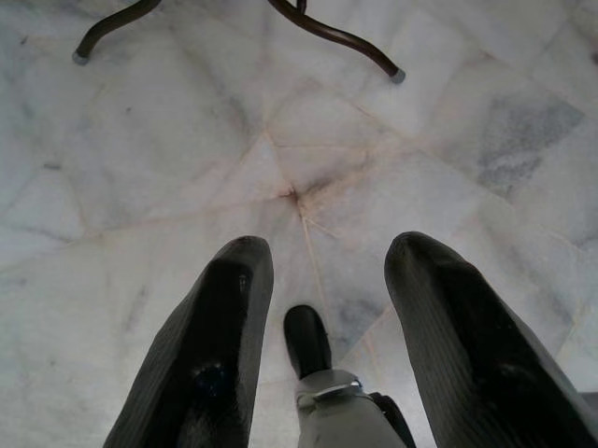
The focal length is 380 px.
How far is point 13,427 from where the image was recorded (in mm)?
619

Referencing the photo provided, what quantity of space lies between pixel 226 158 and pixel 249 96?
0.135 meters

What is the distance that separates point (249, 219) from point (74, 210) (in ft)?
1.077

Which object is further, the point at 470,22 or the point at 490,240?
the point at 470,22

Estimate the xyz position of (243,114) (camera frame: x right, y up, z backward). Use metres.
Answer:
(-0.120, 0.214, -0.731)

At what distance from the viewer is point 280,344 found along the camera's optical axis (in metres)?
0.645

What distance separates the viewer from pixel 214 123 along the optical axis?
727mm

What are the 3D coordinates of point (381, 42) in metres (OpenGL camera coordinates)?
(0.157, 0.376, -0.774)

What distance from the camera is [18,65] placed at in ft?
2.563

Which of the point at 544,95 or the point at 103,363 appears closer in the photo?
the point at 103,363

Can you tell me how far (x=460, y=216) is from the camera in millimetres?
701

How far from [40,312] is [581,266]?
97.7cm

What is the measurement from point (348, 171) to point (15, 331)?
0.653 meters

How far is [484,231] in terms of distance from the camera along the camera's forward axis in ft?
2.287

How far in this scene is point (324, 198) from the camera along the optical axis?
0.698 meters

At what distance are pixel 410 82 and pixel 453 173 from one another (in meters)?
0.204

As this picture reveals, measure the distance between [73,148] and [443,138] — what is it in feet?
2.346

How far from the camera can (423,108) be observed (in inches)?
29.28

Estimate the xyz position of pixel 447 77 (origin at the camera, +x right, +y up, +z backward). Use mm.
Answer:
(289, 302, -768)

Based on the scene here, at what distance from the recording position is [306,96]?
2.421 ft
